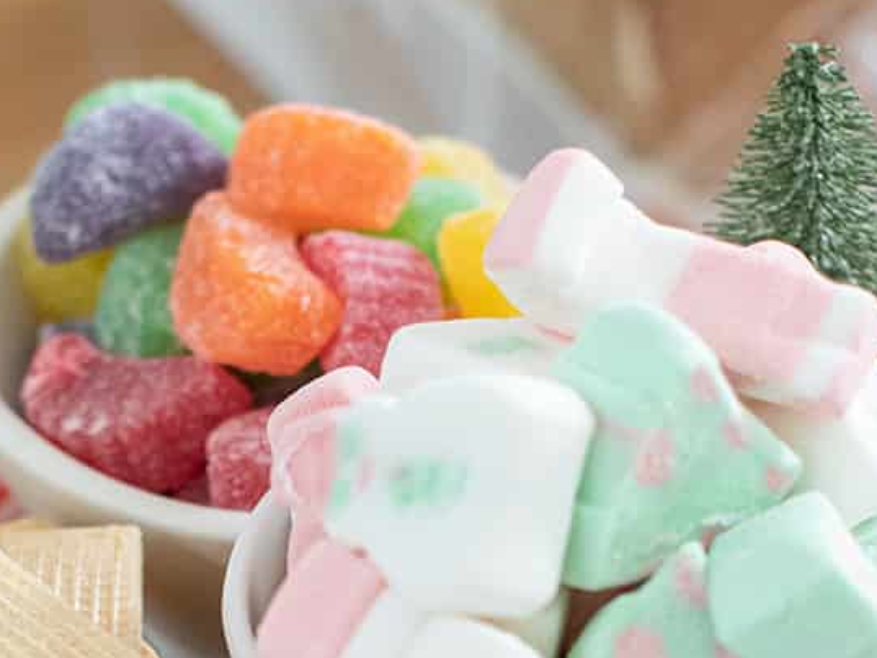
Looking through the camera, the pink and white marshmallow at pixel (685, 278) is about 66.1 cm away.
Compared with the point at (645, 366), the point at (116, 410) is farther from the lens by 12.8 cm.
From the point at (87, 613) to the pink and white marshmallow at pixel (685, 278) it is 11.8 cm.
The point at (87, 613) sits 70.6 cm from the camera.
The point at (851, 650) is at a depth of 63.2 cm.
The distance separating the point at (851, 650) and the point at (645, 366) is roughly 5.3 cm.
